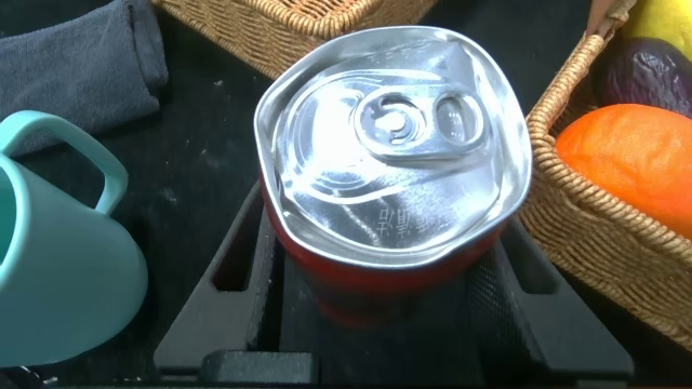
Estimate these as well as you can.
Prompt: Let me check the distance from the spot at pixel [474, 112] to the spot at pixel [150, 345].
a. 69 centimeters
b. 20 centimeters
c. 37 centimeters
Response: b

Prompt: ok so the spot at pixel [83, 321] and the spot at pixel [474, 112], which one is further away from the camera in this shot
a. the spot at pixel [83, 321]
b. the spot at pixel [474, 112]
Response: a

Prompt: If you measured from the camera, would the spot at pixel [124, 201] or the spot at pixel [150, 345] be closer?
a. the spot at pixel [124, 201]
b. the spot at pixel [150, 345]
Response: b

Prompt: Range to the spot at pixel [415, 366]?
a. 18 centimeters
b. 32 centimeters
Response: a

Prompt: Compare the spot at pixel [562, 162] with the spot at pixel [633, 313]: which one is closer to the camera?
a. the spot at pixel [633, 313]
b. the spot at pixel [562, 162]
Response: b

